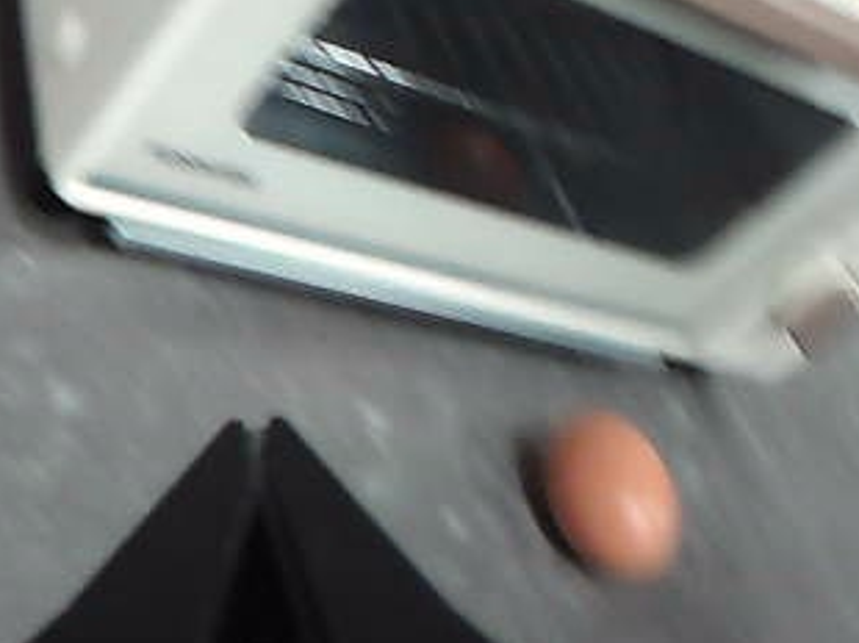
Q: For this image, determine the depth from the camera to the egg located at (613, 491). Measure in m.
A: Approx. 0.441 metres
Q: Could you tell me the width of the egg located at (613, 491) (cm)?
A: Approx. 4.5 centimetres
